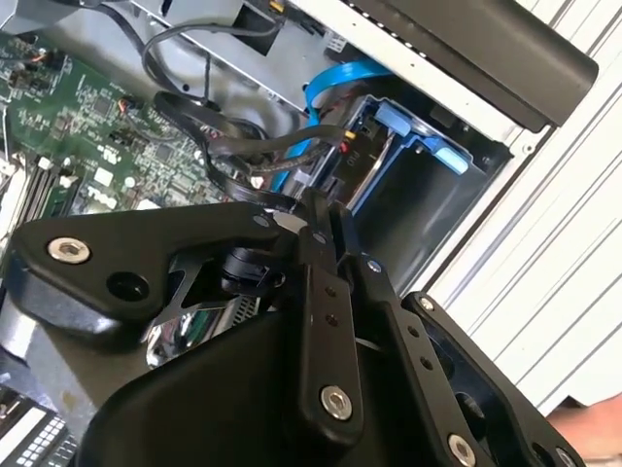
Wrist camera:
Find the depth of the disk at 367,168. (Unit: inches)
Depth: 7.4 in.

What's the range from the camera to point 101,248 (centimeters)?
The camera is 7.5 cm from point 101,248.

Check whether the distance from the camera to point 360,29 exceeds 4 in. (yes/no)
yes

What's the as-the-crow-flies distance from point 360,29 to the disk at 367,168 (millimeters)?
I get 62 mm.

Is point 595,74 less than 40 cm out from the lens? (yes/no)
yes

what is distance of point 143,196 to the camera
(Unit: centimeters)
Point 143,196 sits about 33.3 cm away.

